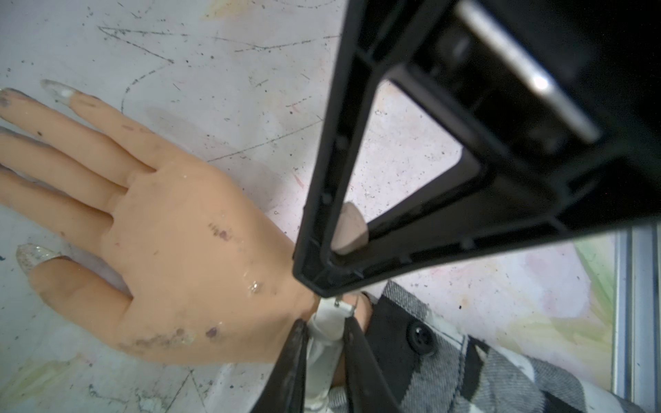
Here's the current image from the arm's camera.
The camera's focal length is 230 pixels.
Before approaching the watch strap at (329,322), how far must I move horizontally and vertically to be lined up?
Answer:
Translate 0.001 m right and 0.007 m up.
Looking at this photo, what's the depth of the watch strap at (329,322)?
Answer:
Maybe 0.092 m.
